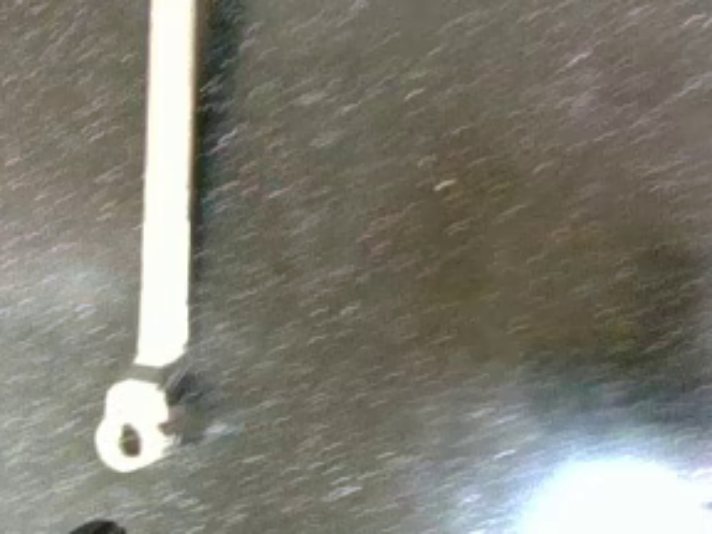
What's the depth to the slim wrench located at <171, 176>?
Roughly 25.0 cm.
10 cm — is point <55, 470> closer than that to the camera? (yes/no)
no
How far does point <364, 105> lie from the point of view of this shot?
23.7 cm or so.
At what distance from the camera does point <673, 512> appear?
Point <673, 512> sits about 19.8 cm away.
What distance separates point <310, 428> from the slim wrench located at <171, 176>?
I get 8.5 cm.
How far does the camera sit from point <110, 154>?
It's about 26.8 cm away.
